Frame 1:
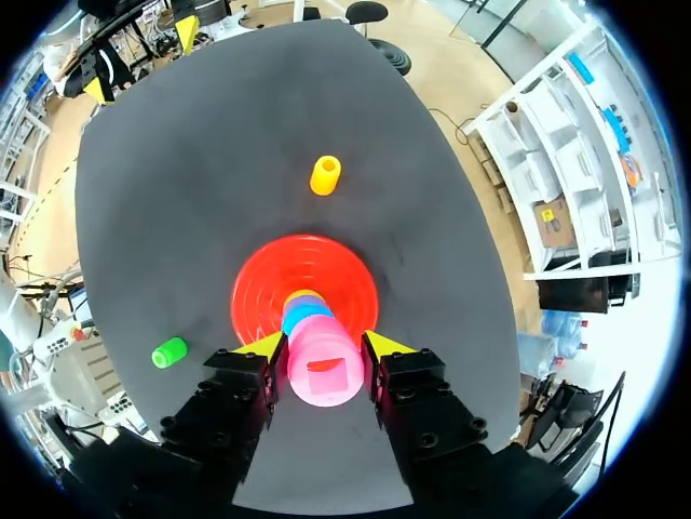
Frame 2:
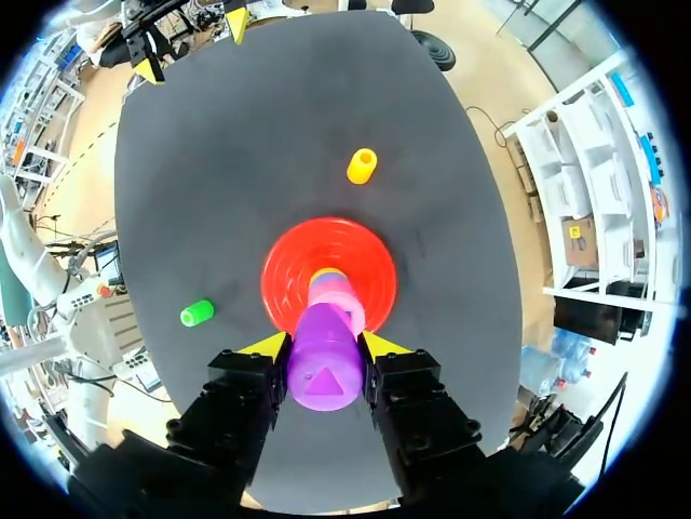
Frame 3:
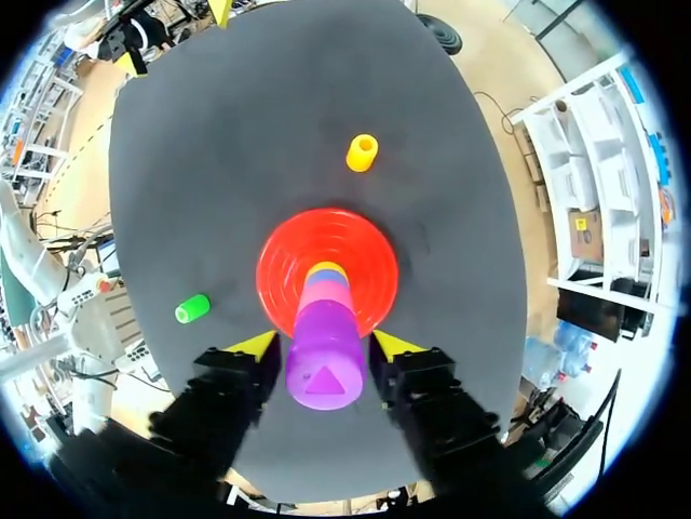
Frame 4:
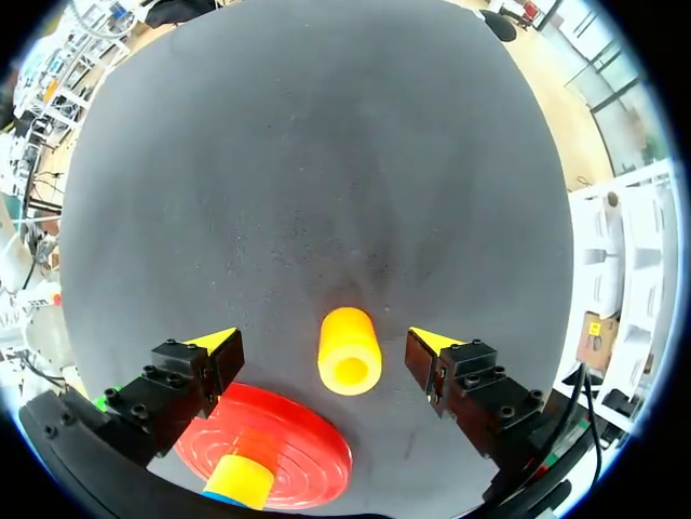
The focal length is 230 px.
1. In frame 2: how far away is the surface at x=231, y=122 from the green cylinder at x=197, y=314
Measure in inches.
11.3
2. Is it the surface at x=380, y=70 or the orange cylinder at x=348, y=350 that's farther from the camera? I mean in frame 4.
surface at x=380, y=70
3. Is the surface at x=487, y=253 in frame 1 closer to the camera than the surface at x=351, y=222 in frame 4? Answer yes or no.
No
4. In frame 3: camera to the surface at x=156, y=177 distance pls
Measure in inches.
10.7
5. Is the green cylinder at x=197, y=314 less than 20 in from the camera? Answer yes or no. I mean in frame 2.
Yes
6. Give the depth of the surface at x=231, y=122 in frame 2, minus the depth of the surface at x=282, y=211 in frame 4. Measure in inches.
6.2
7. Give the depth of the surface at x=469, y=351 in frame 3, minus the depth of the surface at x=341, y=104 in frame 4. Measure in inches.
5.9
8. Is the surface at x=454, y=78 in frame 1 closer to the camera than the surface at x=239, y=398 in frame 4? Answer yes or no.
No
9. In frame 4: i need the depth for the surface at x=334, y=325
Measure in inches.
4.3
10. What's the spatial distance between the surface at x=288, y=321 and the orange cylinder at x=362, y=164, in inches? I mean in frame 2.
8.0
